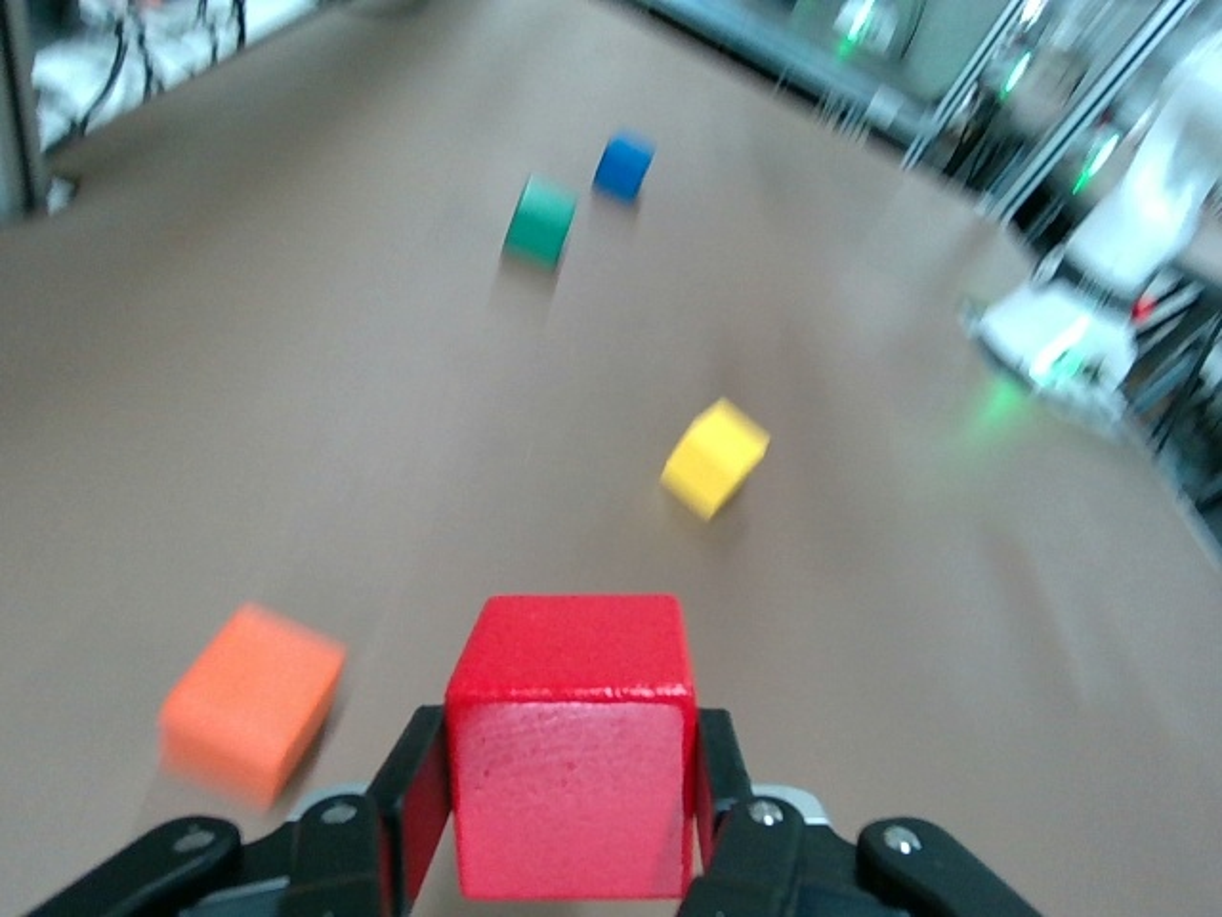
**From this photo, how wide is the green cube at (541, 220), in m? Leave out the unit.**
0.049

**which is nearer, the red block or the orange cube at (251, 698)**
red block

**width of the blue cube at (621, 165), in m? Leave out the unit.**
0.054

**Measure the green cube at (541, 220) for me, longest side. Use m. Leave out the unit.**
0.073

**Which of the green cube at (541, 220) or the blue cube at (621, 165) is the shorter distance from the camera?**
green cube

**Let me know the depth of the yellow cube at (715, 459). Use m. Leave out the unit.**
0.526

